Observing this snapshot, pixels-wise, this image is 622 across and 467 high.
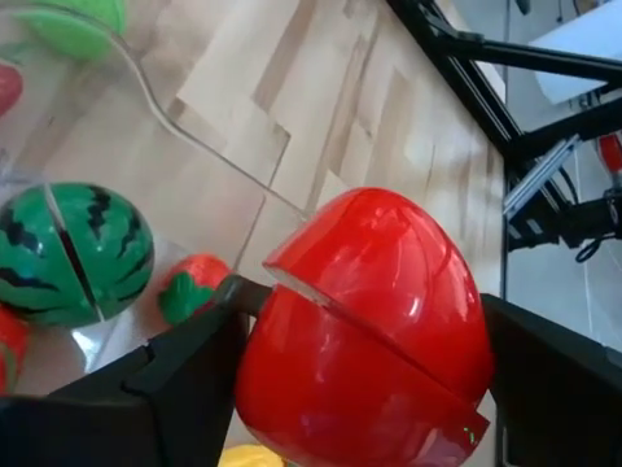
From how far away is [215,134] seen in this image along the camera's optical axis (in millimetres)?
289

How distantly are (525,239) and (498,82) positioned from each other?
0.30 meters

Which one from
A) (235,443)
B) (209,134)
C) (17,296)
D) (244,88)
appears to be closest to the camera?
(17,296)

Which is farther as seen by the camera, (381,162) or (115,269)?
(381,162)

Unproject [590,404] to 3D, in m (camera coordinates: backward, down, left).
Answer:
(-0.063, 0.027, -0.044)

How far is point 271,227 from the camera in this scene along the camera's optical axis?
0.998 feet

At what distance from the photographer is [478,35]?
53.7 cm

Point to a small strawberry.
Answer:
[192, 282]

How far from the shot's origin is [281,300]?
8.2cm

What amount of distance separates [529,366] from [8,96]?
0.23 meters

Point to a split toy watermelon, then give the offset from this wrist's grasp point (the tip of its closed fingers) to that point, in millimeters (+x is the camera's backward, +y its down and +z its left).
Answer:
(68, 253), offset (-51, -13, 105)

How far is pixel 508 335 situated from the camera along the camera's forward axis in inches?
3.36

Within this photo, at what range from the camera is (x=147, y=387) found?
60mm

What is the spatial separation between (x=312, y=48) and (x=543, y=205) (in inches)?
22.19

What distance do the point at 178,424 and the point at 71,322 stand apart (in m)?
0.13

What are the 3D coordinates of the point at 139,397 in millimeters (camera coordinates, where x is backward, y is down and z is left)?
(-58, 22, 23)

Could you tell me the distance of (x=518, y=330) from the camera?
8.2 centimetres

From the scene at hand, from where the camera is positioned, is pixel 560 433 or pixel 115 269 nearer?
pixel 560 433

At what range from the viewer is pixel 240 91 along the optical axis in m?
0.31
